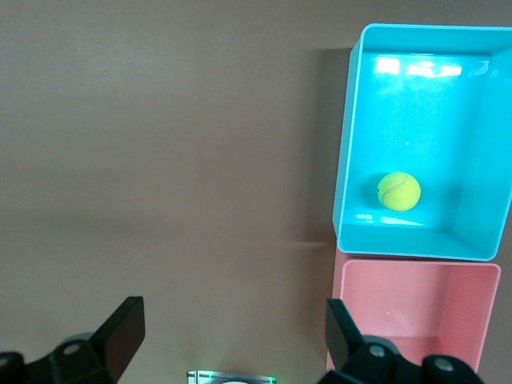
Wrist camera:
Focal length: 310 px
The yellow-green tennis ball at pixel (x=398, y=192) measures 0.066 metres across.
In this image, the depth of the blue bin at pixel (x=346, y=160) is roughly 0.455 metres.
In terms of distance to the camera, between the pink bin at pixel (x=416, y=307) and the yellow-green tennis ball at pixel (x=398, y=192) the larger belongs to the pink bin.
